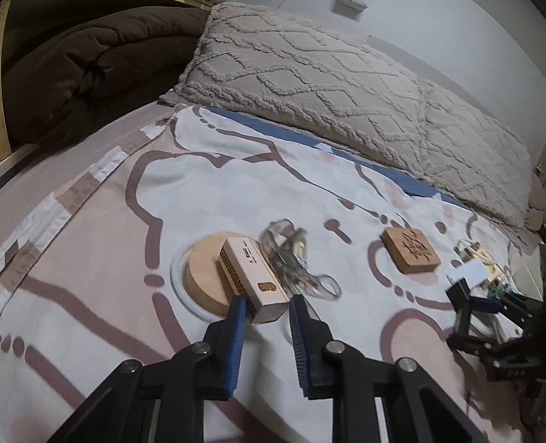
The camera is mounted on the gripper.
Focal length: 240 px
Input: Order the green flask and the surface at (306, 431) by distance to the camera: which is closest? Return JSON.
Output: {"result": null}
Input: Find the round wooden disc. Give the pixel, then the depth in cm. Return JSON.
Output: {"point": [204, 274], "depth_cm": 14.5}
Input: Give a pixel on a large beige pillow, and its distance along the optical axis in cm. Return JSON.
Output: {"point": [345, 92], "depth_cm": 49.0}
